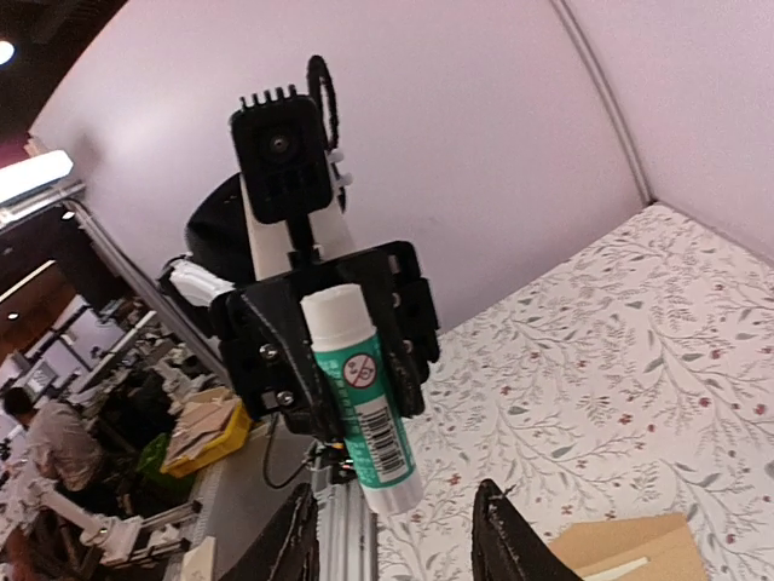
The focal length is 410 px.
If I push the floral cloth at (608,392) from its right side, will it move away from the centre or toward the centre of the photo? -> Toward the centre
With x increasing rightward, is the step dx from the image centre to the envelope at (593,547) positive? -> Yes
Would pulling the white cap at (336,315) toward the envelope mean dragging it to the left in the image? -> No
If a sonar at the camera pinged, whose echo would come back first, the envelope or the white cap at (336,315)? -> The white cap
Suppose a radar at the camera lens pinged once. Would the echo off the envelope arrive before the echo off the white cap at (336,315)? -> No
